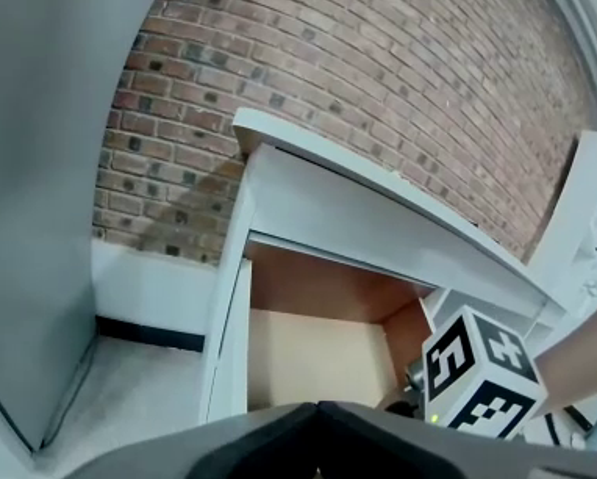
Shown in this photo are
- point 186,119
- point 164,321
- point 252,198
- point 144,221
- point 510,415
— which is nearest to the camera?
point 510,415

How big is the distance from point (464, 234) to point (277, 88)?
687 mm

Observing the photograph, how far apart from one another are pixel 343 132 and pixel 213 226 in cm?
51.9

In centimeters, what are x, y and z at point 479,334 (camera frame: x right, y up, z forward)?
(12.5, -6.0, 12.7)

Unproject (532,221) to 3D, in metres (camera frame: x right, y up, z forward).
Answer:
(1.479, 0.195, 1.141)

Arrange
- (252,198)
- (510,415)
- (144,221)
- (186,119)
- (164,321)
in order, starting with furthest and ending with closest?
(164,321) → (144,221) → (186,119) → (252,198) → (510,415)

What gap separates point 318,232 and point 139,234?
28.05 inches

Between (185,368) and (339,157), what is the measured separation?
90.7cm

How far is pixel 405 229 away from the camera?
265mm

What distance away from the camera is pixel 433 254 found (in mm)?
292

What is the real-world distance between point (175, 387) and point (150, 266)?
429 mm

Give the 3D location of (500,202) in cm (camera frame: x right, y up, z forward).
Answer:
(105.2, 24.4, 102.3)

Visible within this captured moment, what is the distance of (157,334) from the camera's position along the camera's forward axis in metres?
0.777

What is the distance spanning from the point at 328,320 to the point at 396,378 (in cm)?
16.5

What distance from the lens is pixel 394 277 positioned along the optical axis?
30.7cm

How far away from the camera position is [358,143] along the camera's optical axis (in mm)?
789

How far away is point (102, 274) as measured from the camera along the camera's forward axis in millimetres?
687

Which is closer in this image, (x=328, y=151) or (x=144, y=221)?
(x=328, y=151)

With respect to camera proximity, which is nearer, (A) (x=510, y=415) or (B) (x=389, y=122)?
(A) (x=510, y=415)

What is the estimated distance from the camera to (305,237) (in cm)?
25.2

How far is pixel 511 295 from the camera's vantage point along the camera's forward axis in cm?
40.2

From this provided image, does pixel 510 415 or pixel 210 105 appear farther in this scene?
pixel 210 105

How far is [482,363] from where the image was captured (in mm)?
102
